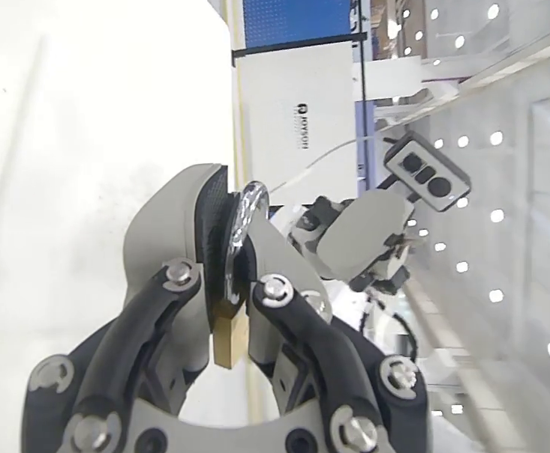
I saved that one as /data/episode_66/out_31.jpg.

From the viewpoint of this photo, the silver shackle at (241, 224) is 0.11 m away.
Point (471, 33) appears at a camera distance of 5.23 m.
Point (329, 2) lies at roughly 2.87 m from the camera.
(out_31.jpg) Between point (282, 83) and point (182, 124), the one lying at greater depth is point (282, 83).
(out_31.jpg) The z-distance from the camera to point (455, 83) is 5.72 m.
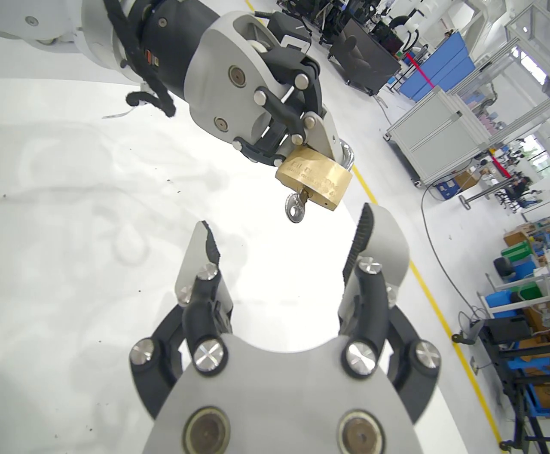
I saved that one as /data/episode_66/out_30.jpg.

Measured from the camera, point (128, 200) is 0.26 m away.
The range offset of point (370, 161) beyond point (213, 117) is 2.38 m.
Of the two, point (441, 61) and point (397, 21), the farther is point (441, 61).
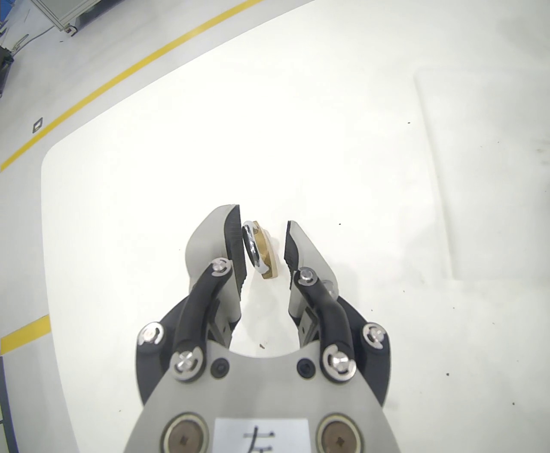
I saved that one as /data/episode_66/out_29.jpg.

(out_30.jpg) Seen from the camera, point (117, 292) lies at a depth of 0.21 m.
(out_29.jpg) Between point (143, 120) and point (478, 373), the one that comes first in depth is point (478, 373).
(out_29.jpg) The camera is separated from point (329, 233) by 0.18 m.
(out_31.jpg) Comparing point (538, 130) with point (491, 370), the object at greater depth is point (491, 370).
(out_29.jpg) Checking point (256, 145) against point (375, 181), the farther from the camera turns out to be point (256, 145).
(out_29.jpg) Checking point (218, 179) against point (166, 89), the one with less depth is point (218, 179).
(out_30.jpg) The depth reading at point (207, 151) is 0.36 m.
